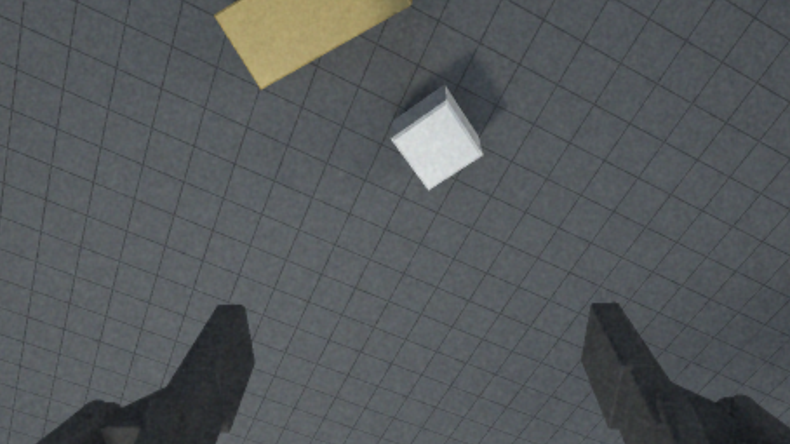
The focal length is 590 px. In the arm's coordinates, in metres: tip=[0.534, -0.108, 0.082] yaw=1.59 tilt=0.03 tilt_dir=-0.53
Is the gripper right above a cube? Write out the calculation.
Cube: at (435, 138)
Spot straight below the gripper: (419, 162)
Gap right in the image ≈ 0.007 m
Gap up in the image ≈ 0.022 m
Image right, in the arm's axes = (cos(yaw), sin(yaw)) = (cos(1.59), sin(1.59)) = (-0.019, 1.000)
Image up, in the arm's axes = (-sin(yaw), cos(yaw)) = (-1.000, -0.019)
Move = gap right · image right + gap up · image up = 0.007 · (-0.019, 1.000) + 0.022 · (-1.000, -0.019) = (-0.022, 0.007) m
New position = tip + move = (0.534, -0.108) + (-0.022, 0.007) = (0.512, -0.101) m
Length of the move = √((-0.022)² + 0.007²) = 0.023 m
Lined up (within 0.02 m)? 0.023 ≥ 0.02, so no
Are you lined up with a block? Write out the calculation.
Block: at (317, 4)
Spot straight below the gripper: (419, 162)
Gap right in the image ≈ -0.041 m
Gap up in the image ≈ 0.075 m
Image right, in the arm's axes = (cos(yaw), sin(yaw)) = (cos(1.59), sin(1.59)) = (-0.019, 1.000)
Image up, in the arm's axes = (-sin(yaw), cos(yaw)) = (-1.000, -0.019)
Move = gap right · image right + gap up · image up = -0.041 · (-0.019, 1.000) + 0.075 · (-1.000, -0.019) = (-0.074, -0.042) m
New position = tip + move = (0.534, -0.108) + (-0.074, -0.042) = (0.460, -0.150) m
Length of the move = √((-0.074)² + (-0.042)²) = 0.085 m
Lined up (within 0.02 m)? 0.085 ≥ 0.02, so no
